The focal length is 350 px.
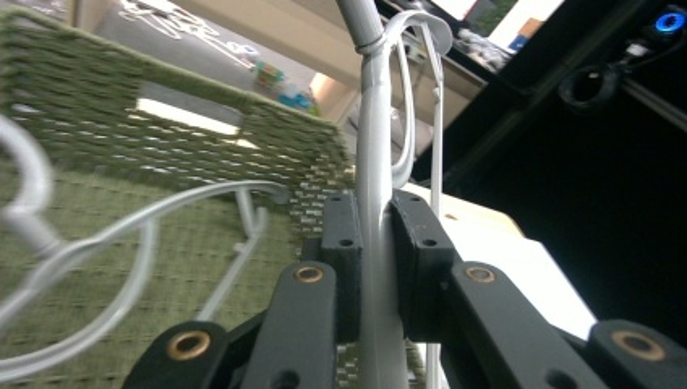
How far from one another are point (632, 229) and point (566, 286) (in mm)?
603

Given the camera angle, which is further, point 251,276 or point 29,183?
point 251,276

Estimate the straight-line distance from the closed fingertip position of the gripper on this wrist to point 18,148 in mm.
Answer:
195

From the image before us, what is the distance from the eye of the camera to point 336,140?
342 millimetres

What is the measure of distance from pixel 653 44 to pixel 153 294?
151.6 centimetres

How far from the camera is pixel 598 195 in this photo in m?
1.177

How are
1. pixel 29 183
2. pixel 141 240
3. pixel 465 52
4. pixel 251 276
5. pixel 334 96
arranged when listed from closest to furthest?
1. pixel 29 183
2. pixel 141 240
3. pixel 251 276
4. pixel 465 52
5. pixel 334 96

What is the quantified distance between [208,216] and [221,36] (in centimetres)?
216.9

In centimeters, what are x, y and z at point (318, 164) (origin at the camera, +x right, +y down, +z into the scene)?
(-2.6, -3.1, 36.0)

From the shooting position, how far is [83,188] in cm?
28.5

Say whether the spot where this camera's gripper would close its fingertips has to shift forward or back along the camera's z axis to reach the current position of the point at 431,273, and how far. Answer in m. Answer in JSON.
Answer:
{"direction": "back", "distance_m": 0.035}

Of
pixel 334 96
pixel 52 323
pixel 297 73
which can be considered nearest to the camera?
pixel 52 323

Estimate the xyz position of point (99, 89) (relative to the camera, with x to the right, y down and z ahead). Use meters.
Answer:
(-0.187, -0.080, 0.267)

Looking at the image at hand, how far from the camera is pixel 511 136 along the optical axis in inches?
58.21

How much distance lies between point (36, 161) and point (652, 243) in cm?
136.6

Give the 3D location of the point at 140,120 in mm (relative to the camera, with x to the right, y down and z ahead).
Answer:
(-170, -62, 292)

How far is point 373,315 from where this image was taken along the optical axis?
0.091 meters

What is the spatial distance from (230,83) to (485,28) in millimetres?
1375

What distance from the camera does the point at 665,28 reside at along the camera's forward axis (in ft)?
3.600

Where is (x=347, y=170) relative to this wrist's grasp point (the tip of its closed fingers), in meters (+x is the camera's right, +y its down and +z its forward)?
(-0.006, -0.029, 0.200)

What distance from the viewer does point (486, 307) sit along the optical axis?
0.201 feet

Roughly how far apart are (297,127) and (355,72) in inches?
60.04

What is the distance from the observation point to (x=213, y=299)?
0.279m

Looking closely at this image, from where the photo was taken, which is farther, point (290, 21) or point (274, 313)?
point (290, 21)

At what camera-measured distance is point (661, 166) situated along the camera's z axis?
1048 mm

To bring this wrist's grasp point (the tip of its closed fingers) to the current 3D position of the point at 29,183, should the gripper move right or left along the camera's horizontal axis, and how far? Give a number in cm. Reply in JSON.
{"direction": "left", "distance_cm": 17.1}
